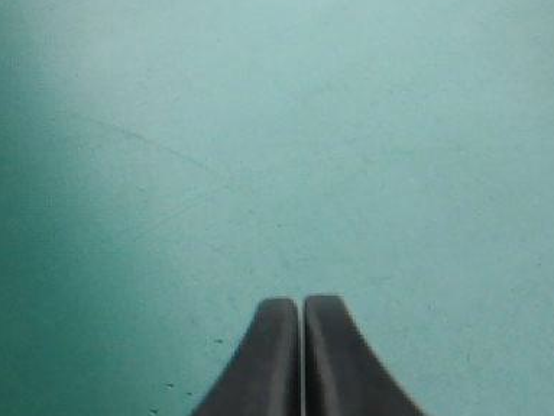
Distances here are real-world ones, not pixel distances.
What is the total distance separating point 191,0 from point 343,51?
14.7 centimetres

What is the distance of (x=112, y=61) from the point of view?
20.44 inches

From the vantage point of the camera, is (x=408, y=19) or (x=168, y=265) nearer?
(x=168, y=265)

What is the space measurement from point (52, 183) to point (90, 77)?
0.105 metres

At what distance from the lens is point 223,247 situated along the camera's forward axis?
0.387m

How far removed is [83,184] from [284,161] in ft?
0.400

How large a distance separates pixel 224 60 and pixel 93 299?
206mm

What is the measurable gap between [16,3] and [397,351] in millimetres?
445

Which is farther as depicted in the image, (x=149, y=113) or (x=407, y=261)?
(x=149, y=113)

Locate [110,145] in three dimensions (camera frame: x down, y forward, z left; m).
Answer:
(-0.040, 0.455, 0.106)

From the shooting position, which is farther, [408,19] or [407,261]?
[408,19]

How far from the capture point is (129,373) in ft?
1.126

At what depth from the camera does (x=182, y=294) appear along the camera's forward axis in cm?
36.9

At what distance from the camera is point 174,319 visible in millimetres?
360

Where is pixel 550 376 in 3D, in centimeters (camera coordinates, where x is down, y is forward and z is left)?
(7.2, 31.3, -11.7)

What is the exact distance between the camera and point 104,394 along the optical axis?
337 millimetres

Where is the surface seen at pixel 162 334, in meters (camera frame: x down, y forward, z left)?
(0.061, 0.355, 0.055)

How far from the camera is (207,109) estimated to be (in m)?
0.467

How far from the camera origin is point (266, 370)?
9.2 cm

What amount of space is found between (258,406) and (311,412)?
1.8 cm

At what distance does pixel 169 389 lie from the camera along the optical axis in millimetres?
334
